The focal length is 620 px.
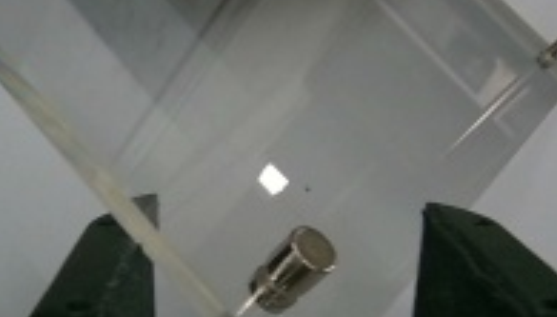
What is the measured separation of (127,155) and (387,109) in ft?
0.303

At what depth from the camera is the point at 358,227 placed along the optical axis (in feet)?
0.555

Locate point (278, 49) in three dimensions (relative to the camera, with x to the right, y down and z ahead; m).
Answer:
(0.000, -0.034, 0.200)

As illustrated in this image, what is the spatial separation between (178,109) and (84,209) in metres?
0.045

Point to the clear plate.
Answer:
(318,112)

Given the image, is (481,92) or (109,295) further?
(481,92)

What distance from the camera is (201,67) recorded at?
180mm

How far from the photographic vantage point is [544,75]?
267mm

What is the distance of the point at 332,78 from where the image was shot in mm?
204

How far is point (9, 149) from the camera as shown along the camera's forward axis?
0.133m

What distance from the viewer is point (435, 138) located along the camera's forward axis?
0.684 feet

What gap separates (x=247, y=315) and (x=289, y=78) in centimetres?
8.4

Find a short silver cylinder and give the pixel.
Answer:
[289, 264]

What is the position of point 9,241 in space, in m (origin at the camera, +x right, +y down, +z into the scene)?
(-0.054, 0.017, 0.120)

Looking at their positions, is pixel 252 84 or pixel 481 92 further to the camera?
pixel 481 92

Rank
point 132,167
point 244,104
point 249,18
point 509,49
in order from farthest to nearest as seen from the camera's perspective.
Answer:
point 509,49 → point 249,18 → point 244,104 → point 132,167

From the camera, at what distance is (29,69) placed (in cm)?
15.3

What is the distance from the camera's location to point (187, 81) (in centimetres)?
17.4

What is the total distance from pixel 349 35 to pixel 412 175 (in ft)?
0.192
